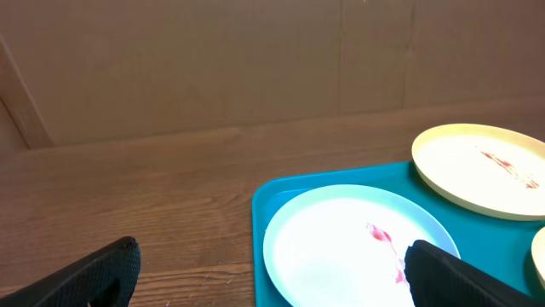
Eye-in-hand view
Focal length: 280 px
1. I'd like to know which is nearer the camera: the pale plate seen at (341, 248) or the tray seen at (262, 200).
the pale plate
2. Going by depth from the camera, is point (393, 104) the nearer one relative to point (448, 189)? (yes/no)
no
3. Are the camera and point (281, 32) separated by more than 31in? (yes/no)
no
